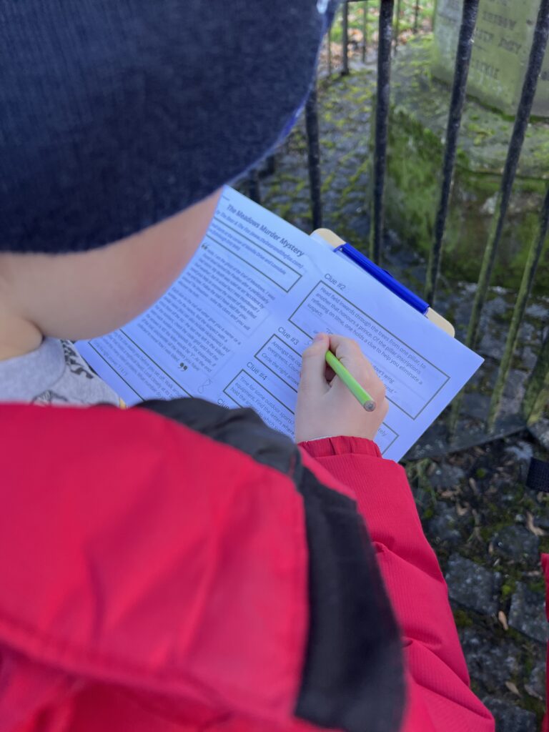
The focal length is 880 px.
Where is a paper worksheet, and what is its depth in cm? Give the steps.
Position in the image: (272, 331)
Edges: (79, 342), (480, 360)
Apparent size = sqrt((480 - 79)^2 + (360 - 342)^2) = 401 px
Actual size ≈ 28.6 cm
Depth = focal length * actual size / apparent size = 880 * 28.6 / 401 = 62.8 cm
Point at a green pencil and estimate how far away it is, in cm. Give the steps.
Position in the image: (351, 382)
Edges: (326, 352), (373, 409)
Apparent size = sqrt((373 - 326)^2 + (409 - 352)^2) = 74 px
Actual size ≈ 4.8 cm
Depth = focal length * actual size / apparent size = 880 * 4.8 / 74 = 57.1 cm
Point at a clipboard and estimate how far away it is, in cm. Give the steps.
Position in the image: (384, 278)
Edges: (314, 230), (454, 331)
Apparent size = sqrt((454 - 314)^2 + (331 - 230)^2) = 173 px
Actual size ≈ 12.2 cm
Depth = focal length * actual size / apparent size = 880 * 12.2 / 173 = 62.1 cm
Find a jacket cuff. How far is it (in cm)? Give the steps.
Position in the image: (340, 447)
Edges: (299, 445), (378, 448)
Apparent size = sqrt((378 - 299)^2 + (448 - 445)^2) = 79 px
Actual size ≈ 5.0 cm
Depth = focal length * actual size / apparent size = 880 * 5.0 / 79 = 55.7 cm
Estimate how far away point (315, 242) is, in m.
0.629
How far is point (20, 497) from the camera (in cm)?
37.0
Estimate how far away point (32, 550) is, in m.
0.367
